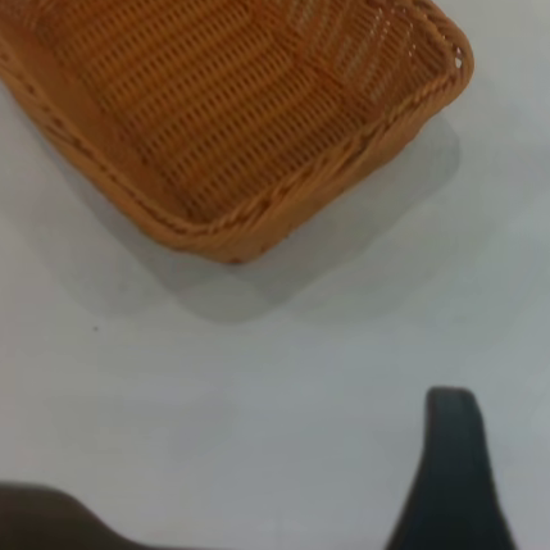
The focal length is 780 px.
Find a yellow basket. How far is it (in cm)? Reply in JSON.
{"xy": [209, 76], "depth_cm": 49.1}
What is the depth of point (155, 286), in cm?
44.8
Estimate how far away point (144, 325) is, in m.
0.437
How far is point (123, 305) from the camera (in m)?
0.442
